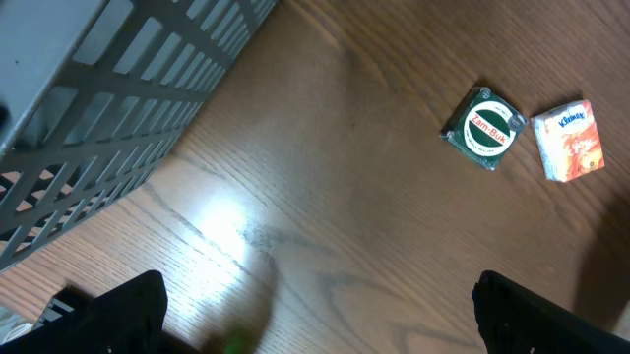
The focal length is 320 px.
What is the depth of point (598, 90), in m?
0.348
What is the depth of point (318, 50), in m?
0.330
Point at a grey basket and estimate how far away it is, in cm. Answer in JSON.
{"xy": [89, 139], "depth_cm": 15.0}
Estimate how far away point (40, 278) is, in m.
0.354
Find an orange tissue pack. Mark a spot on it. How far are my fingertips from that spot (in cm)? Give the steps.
Where the fingertips would meet: at (313, 290), depth ≈ 9.5 cm
Orange tissue pack: at (565, 127), depth ≈ 32.1 cm
Forward = object depth - fingertip depth = 32.1 - 9.5 = 22.6 cm
Right of the fingertips ≈ 25.3 cm
Down from the fingertips ≈ -8.5 cm
Distance = √(forward² + right² + down²) = √(22.6² + 25.3² + (-8.5)²) = 35.0 cm
